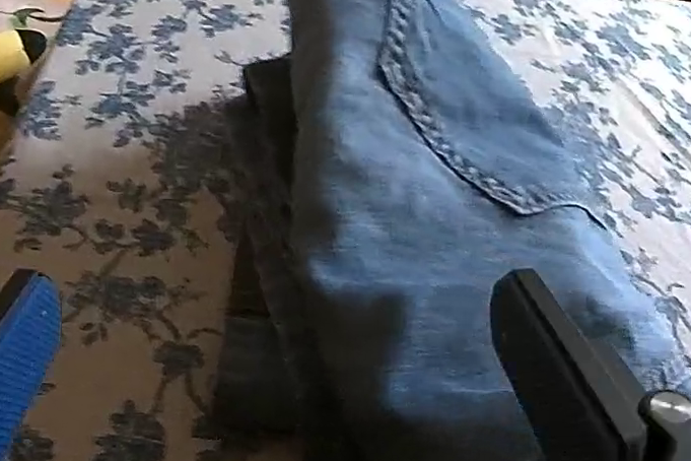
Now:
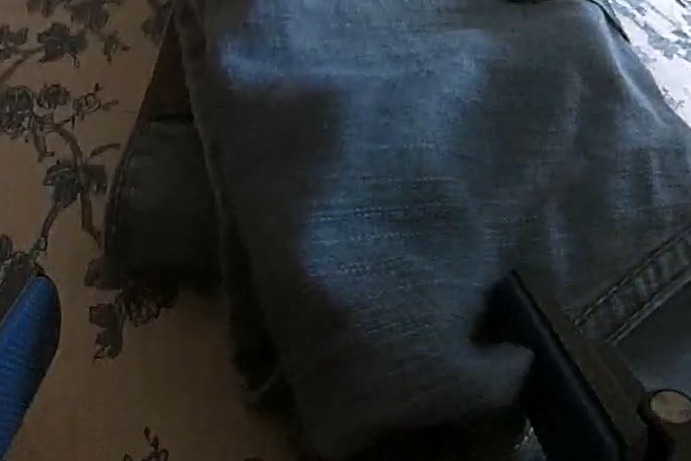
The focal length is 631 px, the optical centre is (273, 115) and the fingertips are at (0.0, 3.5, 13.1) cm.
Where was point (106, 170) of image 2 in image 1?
[201, 350]
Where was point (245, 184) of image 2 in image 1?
[342, 359]
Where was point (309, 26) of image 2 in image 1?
[375, 251]
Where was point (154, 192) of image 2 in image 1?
[245, 372]
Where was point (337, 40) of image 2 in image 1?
[395, 260]
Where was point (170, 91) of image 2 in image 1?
[248, 291]
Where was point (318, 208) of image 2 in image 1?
[394, 371]
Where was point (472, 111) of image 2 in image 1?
[491, 304]
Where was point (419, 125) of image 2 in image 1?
[457, 317]
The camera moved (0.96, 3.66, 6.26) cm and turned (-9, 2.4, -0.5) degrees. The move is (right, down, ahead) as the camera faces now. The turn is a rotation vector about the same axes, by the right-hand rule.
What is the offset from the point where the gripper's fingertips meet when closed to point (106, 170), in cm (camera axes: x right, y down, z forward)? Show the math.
In image 1: (201, 350)
Lens distortion: too large to triangulate
Depth by eye ≈ 17.4 cm
Right of the camera = (x - centre x) · depth / focal length = (106 - 273) · 17.4 / 631 = -4.6 cm
Down from the camera = (y - centre y) · depth / focal length = (170 - 115) · 17.4 / 631 = 1.5 cm
Offset = (right, down, depth) - fingertips = (-4.6, 1.5, 17.4) - (0.0, 3.5, 13.1) = (-4.6, -2.0, 4.3) cm
Between the fingers? no
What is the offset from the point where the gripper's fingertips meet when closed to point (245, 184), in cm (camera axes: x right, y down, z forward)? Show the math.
In image 1: (342, 359)
Lens distortion: too large to triangulate
Depth by eye ≈ 12.1 cm
Right of the camera = (x - centre x) · depth / focal length = (245 - 273) · 12.1 / 631 = -0.5 cm
Down from the camera = (y - centre y) · depth / focal length = (184 - 115) · 12.1 / 631 = 1.3 cm
Offset = (right, down, depth) - fingertips = (-0.5, 1.3, 12.1) - (0.0, 3.5, 13.1) = (-0.5, -2.2, -1.0) cm
Between the fingers? no
